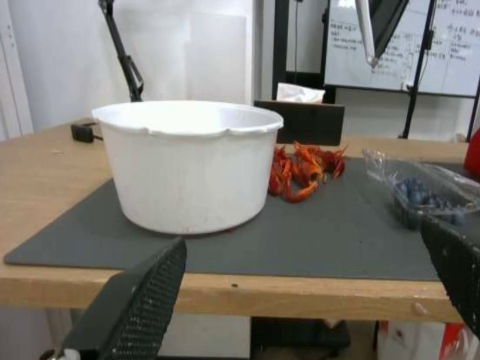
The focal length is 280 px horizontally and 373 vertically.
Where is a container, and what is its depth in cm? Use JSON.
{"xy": [190, 161], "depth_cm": 27.6}
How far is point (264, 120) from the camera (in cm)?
42.2
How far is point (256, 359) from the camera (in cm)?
122.8
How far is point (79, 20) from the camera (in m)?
0.764
